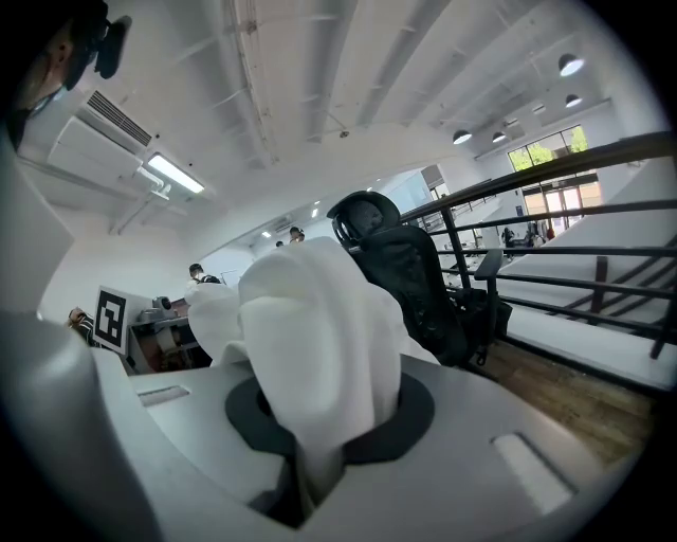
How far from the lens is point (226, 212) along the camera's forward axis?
10.280 ft

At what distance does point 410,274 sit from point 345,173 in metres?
3.943

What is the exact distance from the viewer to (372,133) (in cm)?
360.9

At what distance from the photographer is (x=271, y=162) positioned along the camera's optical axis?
3084 millimetres

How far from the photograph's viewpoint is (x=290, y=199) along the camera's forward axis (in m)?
3.452

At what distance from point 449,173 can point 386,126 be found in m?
2.533

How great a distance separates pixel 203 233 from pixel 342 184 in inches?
138.71

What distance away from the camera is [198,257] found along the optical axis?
309.2cm

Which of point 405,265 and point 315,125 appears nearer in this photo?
point 405,265

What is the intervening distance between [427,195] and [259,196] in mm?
5414

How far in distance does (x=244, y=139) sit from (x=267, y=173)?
1.089 m

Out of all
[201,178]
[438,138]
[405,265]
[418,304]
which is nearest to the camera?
[405,265]

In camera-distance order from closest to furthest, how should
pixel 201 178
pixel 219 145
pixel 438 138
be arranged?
1. pixel 219 145
2. pixel 201 178
3. pixel 438 138

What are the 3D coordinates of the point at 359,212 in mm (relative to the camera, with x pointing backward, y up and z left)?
(-525, 188, -74)

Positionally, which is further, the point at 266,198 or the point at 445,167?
the point at 445,167

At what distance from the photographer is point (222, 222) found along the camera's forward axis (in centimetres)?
314.4

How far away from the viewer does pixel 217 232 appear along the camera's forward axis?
3143 millimetres

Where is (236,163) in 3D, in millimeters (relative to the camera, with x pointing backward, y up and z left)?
(-2570, 2088, 2027)

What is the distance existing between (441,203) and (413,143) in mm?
4642

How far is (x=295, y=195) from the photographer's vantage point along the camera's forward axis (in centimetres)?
346.5

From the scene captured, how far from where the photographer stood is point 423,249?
39.1 centimetres

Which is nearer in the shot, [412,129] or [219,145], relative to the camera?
[219,145]

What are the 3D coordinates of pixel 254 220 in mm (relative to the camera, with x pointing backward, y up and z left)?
(-3327, 1062, 1882)
